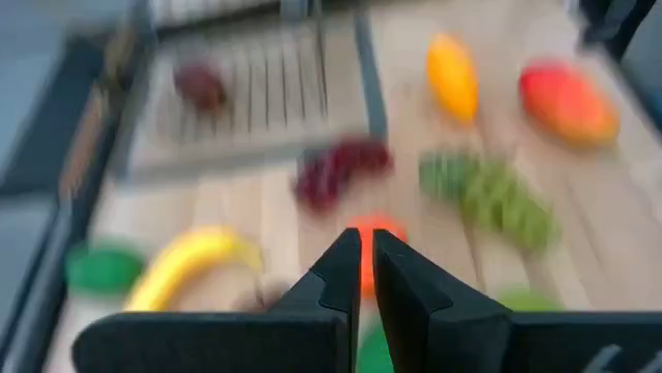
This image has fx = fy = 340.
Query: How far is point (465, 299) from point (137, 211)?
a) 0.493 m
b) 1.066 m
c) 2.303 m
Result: a
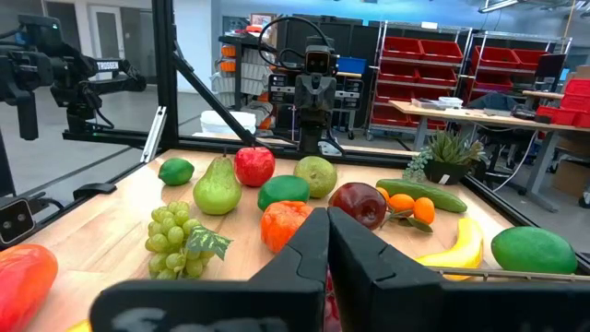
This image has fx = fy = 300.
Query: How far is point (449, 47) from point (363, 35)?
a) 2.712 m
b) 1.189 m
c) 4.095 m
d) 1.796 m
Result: b
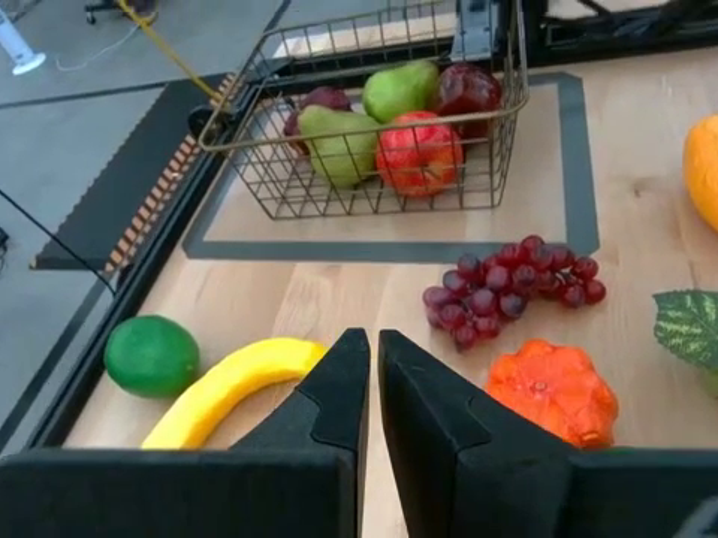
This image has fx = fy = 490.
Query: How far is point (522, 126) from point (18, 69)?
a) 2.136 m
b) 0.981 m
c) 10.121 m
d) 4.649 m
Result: d
